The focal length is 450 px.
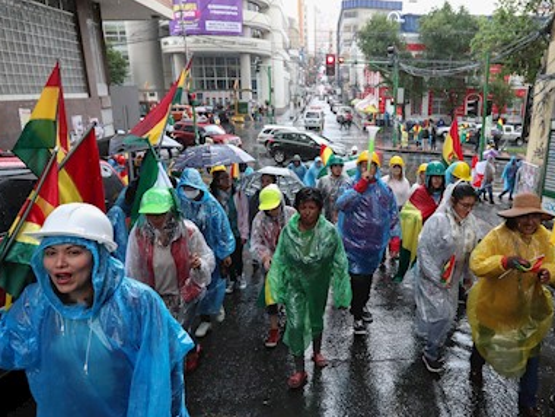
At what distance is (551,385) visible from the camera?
364cm

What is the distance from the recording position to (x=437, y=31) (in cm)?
3112

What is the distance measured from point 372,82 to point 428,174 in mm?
55728

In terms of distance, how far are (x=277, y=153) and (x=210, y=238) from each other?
51.3 ft

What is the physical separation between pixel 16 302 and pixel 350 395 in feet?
8.62

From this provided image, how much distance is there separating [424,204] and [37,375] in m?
4.28

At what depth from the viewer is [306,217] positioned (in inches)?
142

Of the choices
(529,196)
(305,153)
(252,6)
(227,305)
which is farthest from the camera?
(252,6)

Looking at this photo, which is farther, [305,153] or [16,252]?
[305,153]

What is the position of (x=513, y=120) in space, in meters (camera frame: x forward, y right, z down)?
(34.64, 19.19, -7.22)

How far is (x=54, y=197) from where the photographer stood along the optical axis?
248 cm

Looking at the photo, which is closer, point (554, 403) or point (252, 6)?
point (554, 403)

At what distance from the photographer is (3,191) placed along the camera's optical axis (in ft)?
13.2

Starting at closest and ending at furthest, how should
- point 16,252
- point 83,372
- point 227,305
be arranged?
point 83,372 < point 16,252 < point 227,305

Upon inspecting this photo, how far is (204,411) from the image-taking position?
3644 millimetres

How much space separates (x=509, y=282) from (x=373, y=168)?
212 cm

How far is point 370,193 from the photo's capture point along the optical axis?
4845mm

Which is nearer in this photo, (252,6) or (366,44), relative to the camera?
(366,44)

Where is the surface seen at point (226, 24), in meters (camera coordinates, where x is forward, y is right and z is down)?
(39.74, -3.99, -15.41)

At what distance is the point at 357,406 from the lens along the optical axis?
3563 millimetres

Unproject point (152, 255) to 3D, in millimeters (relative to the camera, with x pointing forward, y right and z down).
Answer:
(3687, -939, 369)

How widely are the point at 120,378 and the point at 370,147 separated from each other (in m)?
3.78

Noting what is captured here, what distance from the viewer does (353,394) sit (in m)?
3.72
